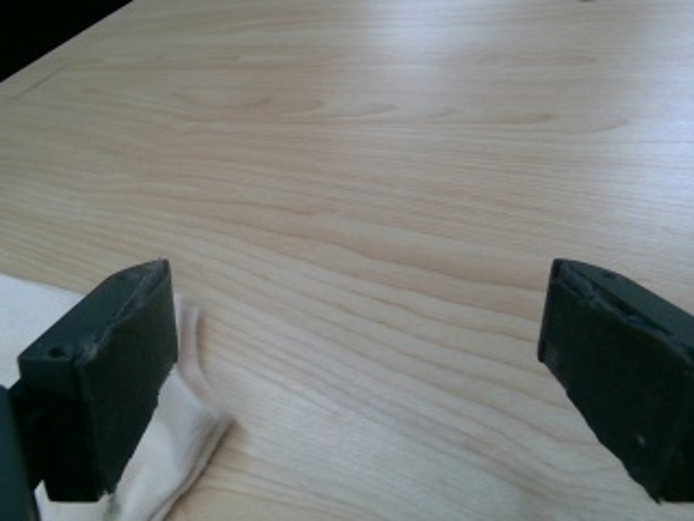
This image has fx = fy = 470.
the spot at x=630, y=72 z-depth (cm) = 25
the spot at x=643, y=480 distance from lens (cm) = 7
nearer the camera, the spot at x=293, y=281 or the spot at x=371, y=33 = spot at x=293, y=281
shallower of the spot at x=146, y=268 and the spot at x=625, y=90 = spot at x=146, y=268
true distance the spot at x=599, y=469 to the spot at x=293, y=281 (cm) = 12
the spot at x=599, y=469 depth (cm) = 13
